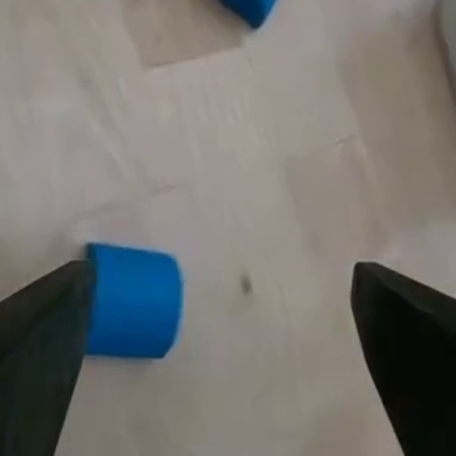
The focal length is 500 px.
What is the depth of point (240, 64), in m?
0.21
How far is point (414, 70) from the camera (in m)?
0.25
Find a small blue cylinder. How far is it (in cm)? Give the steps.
Location: (136, 301)
Endpoints: (134, 357), (135, 248)
Apparent size = sqrt((135 - 134)**2 + (357 - 248)**2) = 109 px
Real size ~ 3.5 cm
Depth = focal length * real size / apparent size = 500 * 3.5 / 109 = 16.1 cm
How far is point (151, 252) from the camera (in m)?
0.17
